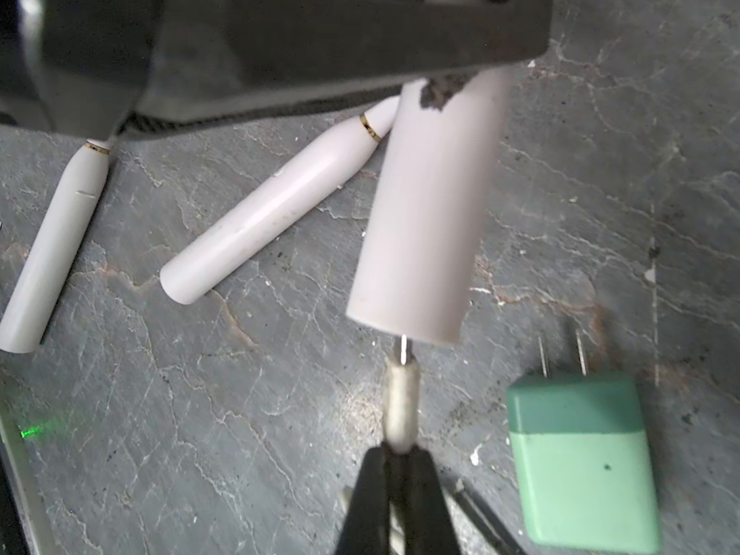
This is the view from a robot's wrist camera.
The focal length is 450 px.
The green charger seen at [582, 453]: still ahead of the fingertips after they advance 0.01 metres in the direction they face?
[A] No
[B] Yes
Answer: B
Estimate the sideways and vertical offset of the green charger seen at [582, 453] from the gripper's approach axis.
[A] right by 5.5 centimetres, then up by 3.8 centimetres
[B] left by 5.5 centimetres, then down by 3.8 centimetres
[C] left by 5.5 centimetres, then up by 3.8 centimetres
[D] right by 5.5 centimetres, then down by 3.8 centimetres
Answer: D
